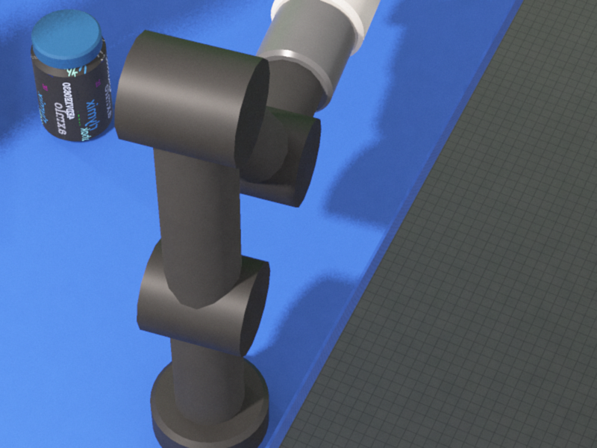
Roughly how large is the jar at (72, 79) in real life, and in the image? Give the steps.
Actual size ≈ 11.4 cm
Edges: (62, 9), (81, 140)
Size in pixels = √((81 - 62)² + (140 - 9)²) = 132 px
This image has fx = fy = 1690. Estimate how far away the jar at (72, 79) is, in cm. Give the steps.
Distance = focal length × actual size / size in pixels = 1690 × 11.4 / 132 = 146.0 cm
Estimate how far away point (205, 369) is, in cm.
117.2
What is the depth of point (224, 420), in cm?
123.0
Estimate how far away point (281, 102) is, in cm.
121.7
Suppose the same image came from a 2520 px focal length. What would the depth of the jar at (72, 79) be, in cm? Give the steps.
Distance = focal length × actual size / size in pixels = 2520 × 11.4 / 132 = 217.6 cm
